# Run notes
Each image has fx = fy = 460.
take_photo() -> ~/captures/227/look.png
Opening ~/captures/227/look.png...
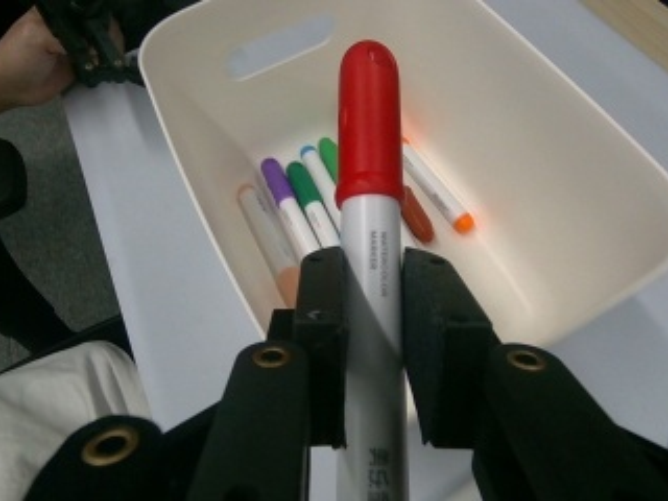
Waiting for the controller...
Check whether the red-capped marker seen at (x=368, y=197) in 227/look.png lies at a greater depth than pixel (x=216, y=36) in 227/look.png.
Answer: No
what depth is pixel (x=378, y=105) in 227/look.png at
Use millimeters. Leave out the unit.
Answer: 109
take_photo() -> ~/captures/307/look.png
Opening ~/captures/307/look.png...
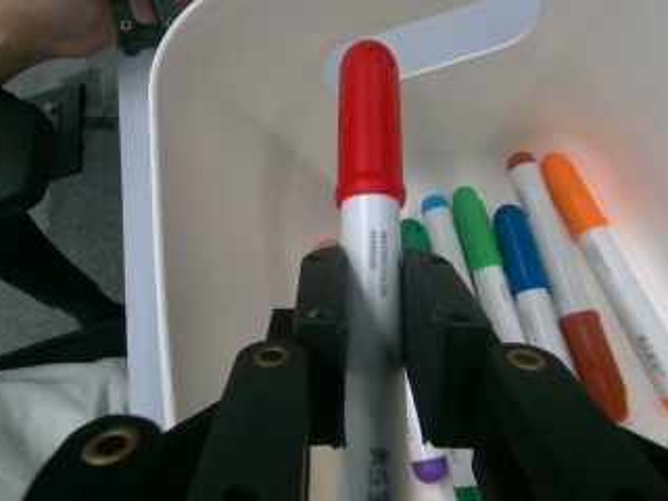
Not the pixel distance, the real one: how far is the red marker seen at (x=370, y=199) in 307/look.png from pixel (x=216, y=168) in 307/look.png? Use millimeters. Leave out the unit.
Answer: 68
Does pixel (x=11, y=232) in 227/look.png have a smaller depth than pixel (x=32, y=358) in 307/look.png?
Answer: No
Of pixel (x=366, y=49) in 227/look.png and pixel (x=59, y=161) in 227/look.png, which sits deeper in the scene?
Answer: pixel (x=59, y=161) in 227/look.png
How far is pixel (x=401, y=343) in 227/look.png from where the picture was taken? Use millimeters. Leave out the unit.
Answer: 91
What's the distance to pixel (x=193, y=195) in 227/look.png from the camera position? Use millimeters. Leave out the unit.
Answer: 199
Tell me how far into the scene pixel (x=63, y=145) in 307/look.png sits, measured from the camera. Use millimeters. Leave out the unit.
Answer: 1197
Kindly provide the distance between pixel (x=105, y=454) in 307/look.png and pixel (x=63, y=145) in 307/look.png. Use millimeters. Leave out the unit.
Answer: 1372
